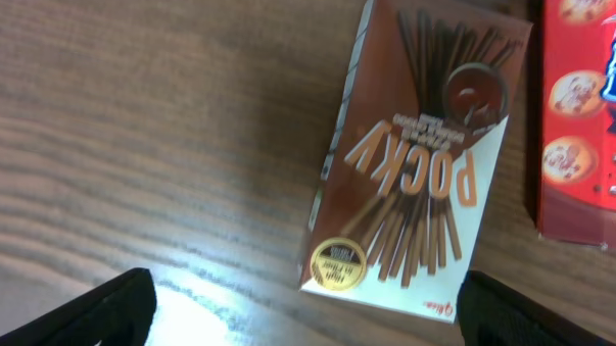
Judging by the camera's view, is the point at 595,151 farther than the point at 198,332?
No

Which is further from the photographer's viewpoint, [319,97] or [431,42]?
[319,97]

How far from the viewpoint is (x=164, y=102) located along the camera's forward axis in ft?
0.560

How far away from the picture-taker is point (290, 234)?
0.176m

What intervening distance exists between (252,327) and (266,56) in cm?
14.3

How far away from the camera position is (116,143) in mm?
169

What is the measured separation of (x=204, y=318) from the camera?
17.4 centimetres

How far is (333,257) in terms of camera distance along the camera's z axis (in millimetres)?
151

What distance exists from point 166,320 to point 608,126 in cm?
22.9

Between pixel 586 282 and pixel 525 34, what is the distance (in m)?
0.141

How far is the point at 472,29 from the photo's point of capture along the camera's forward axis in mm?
155

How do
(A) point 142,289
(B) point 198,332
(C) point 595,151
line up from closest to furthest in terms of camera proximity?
(A) point 142,289 < (C) point 595,151 < (B) point 198,332

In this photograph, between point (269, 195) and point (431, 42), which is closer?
point (431, 42)

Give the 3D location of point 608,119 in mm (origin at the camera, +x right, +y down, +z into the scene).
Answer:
(131, -23, 144)

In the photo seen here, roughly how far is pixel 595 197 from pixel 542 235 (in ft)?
0.098

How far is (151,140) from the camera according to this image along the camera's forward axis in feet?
0.559

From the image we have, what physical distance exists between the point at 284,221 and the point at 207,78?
85mm

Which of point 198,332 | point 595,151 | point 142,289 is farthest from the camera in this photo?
point 198,332

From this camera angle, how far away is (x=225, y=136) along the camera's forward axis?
17.3 cm

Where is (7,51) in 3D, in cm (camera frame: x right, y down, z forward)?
(-15.3, -6.2, 16.5)

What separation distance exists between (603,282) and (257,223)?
19.6 cm

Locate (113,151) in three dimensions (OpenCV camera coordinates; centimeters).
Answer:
(-10.1, -1.1, 16.9)

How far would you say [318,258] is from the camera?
5.93 inches
